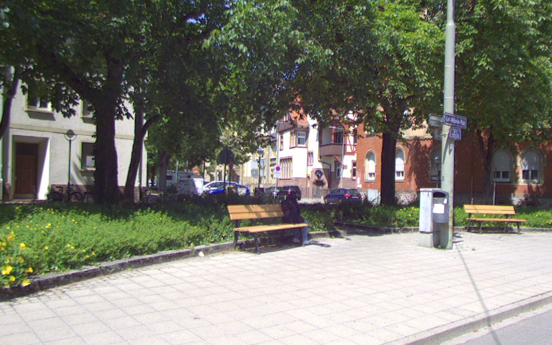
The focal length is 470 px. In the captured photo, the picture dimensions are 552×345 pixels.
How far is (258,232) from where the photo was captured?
8.63 meters

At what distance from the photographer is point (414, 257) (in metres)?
9.13

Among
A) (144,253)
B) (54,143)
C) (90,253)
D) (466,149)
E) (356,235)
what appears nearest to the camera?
(90,253)

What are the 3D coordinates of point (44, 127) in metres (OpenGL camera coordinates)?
(-12.76, 2.37, -25.92)

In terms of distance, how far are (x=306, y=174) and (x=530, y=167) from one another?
1154 inches

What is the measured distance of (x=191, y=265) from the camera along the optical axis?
7.02 meters

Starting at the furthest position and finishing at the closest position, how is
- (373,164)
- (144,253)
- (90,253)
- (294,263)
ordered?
(373,164)
(294,263)
(144,253)
(90,253)

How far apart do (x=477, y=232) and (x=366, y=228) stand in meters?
3.29

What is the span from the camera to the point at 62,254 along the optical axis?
5931mm

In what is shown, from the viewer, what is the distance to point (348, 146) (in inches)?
2186

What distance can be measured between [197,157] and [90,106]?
66435 millimetres

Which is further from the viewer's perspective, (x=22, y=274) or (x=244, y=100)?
(x=244, y=100)

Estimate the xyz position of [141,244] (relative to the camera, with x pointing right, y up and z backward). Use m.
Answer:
(-2.05, -1.06, -7.14)

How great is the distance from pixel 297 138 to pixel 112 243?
179 feet

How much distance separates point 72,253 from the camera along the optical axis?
599 centimetres

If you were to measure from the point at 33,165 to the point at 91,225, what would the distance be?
2173 centimetres

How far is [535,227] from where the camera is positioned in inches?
634

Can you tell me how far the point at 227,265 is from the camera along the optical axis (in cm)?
725

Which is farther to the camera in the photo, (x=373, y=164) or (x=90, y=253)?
(x=373, y=164)

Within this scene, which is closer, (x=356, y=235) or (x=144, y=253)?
(x=144, y=253)

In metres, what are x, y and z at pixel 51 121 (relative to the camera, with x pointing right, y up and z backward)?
(-12.50, 2.72, -26.20)

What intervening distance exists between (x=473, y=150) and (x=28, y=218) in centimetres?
3440

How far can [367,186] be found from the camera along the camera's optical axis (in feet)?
142
